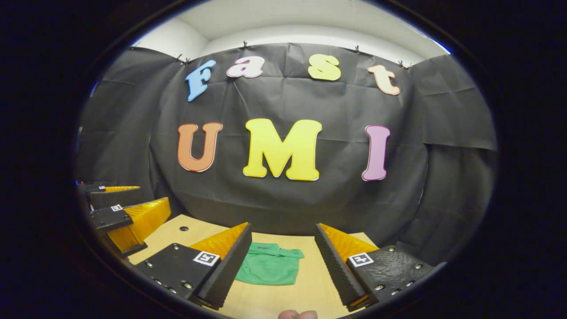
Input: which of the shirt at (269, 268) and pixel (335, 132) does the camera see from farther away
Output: pixel (335, 132)
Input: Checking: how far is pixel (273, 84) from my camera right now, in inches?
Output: around 25.7 inches
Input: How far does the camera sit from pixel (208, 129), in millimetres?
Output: around 661 millimetres
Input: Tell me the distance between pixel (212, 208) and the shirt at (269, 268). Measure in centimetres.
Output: around 45.9 centimetres
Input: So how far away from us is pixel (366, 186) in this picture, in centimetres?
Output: around 60.2 centimetres
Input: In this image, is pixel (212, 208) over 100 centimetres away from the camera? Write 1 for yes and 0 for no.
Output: 0
